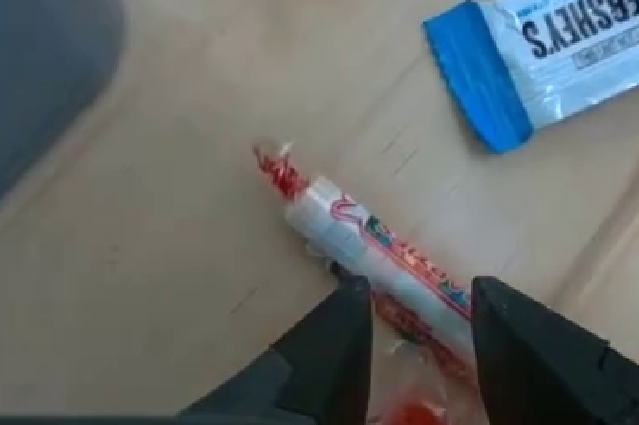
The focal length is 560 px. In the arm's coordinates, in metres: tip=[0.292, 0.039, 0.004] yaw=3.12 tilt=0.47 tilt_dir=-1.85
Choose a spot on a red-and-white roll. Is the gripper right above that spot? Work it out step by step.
Red-and-white roll: pixel (368, 239)
Spot straight below the gripper: (419, 298)
Gap right in the picture ≈ -0.010 m
Gap up in the picture ≈ 0.013 m
Picture right, in the arm's axes = (cos(yaw), sin(yaw)) = (cos(3.12), sin(3.12)) = (-1.000, 0.022)
Picture up, in the arm's axes = (-sin(yaw), cos(yaw)) = (-0.022, -1.000)
Move = gap right × picture right + gap up × picture up = -0.010 × (-1.000, 0.022) + 0.013 × (-0.022, -1.000) = (0.010, -0.013) m
New position = tip + move = (0.292, 0.039) + (0.010, -0.013) = (0.302, 0.026) m
Length of the move = √(0.010² + (-0.013)²) = 0.016 m
Lined up (within 0.02 m)? 0.016 < 0.02, so yes
